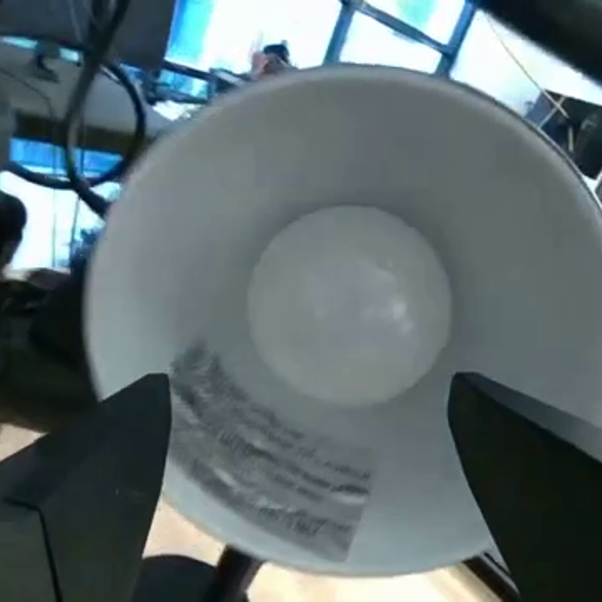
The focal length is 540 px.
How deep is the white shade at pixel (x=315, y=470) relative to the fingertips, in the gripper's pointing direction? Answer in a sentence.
Only counting the approach direction, the white shade at pixel (x=315, y=470) is forward of the fingertip plane by 4.0 cm.
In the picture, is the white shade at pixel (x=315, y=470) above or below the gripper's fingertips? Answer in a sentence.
In the picture, the white shade at pixel (x=315, y=470) is below the gripper's fingertips.
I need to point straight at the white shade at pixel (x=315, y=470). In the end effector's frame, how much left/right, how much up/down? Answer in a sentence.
The in-plane displacement from the gripper axis to the white shade at pixel (x=315, y=470) amounts to 0.5 cm to the right and 4.9 cm down.
